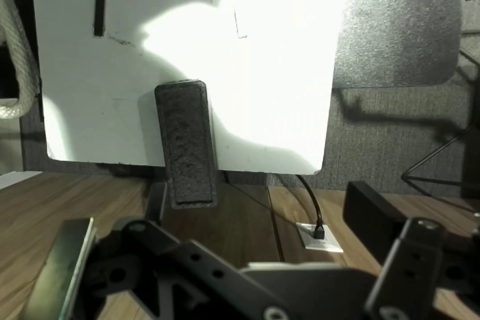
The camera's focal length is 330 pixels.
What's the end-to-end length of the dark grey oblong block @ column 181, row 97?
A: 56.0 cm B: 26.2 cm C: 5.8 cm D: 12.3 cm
D
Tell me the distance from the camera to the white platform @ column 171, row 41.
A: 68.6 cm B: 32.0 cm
B
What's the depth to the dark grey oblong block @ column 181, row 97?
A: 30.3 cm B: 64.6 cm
A
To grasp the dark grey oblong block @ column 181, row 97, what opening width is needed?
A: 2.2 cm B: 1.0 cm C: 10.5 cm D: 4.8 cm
D
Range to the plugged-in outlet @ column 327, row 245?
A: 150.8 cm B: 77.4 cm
B
